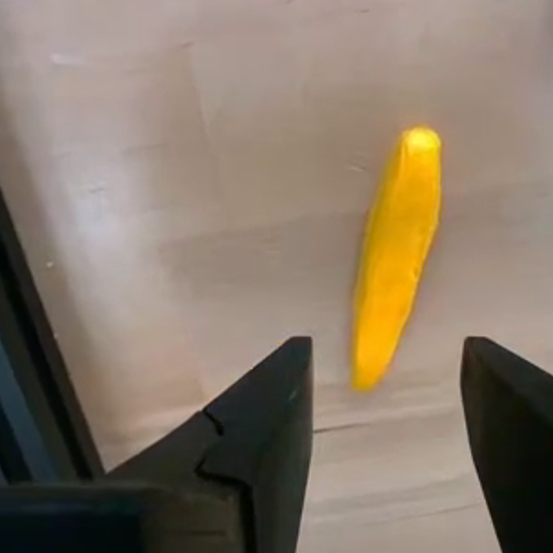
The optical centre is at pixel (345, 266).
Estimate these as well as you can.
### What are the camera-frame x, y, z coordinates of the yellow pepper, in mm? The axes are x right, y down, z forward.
(12, -1, 140)

